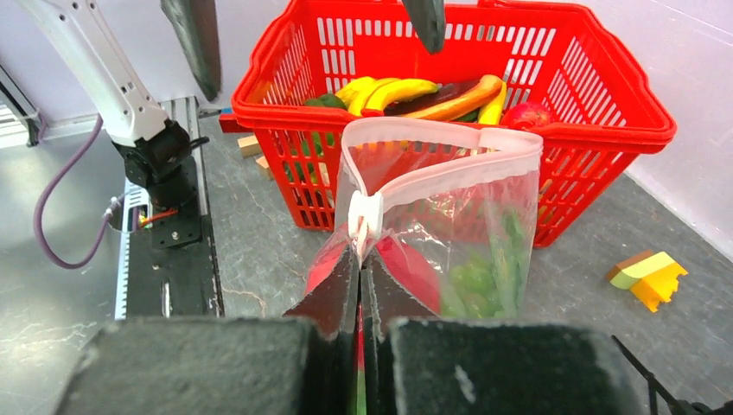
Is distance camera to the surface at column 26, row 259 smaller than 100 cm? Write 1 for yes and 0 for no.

1

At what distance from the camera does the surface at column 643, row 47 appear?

61.3 cm

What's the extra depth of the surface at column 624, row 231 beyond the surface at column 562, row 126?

22.4 cm

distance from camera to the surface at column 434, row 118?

58.5 cm

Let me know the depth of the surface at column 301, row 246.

55.5 cm

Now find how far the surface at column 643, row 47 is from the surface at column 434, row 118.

37.5 cm

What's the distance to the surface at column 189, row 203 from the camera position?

59.5 cm

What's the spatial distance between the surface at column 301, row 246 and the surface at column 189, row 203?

20.0 cm

